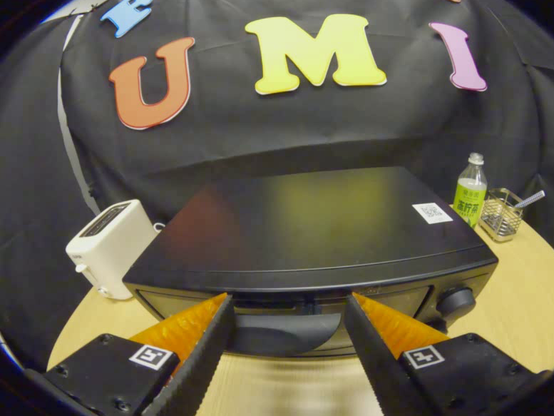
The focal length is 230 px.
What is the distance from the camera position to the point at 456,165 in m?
0.56

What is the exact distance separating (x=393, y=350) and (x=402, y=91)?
0.68 meters

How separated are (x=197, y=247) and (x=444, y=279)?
0.20 m

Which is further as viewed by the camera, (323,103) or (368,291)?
(323,103)

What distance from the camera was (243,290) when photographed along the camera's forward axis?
0.458ft

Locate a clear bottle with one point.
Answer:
(470, 198)

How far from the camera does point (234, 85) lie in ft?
1.71

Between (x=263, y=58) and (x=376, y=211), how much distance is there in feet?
1.84

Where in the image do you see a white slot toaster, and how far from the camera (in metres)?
(109, 247), 0.333 metres

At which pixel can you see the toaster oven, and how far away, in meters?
[314,236], 0.181 meters

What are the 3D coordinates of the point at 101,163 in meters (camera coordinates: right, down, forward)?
(-0.630, -0.181, 0.622)

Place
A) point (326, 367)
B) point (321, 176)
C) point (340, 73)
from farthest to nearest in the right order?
1. point (340, 73)
2. point (321, 176)
3. point (326, 367)

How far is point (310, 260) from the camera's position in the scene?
15.6 centimetres

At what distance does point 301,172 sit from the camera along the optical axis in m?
0.61

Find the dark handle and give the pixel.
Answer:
(278, 332)

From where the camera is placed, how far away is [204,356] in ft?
0.27

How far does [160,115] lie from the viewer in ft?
1.83

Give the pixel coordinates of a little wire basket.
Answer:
(500, 213)

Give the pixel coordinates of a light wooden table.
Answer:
(542,286)

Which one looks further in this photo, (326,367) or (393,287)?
(326,367)

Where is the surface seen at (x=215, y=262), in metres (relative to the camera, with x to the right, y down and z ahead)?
(-0.049, 0.048, 0.172)

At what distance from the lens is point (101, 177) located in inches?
25.42

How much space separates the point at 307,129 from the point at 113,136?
0.63 metres
